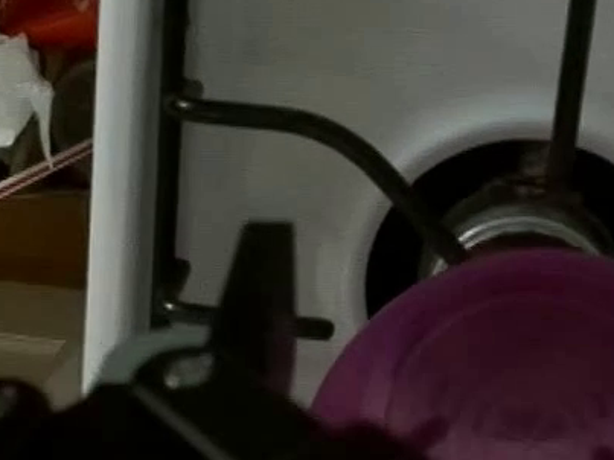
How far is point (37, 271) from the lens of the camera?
4.603 feet

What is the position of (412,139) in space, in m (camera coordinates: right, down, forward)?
(0.033, -0.028, 0.344)

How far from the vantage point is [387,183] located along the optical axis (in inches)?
11.66

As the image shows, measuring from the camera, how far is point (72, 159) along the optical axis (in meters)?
0.630

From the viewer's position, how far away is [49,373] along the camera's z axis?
4.034ft

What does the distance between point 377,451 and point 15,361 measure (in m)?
1.193

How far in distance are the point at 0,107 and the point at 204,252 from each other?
11.19 inches

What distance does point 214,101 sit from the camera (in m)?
0.341

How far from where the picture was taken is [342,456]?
9.6 cm

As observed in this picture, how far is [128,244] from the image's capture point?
34.2cm

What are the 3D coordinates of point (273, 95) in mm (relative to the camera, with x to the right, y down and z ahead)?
(-10, -41, 341)

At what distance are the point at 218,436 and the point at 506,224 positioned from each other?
0.791 feet

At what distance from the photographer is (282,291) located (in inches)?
5.52

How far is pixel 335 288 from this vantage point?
358 mm

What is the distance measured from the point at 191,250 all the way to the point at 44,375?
2.996 ft

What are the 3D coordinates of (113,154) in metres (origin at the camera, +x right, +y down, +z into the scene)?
(-0.057, -0.023, 0.335)

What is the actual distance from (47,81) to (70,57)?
0.021m
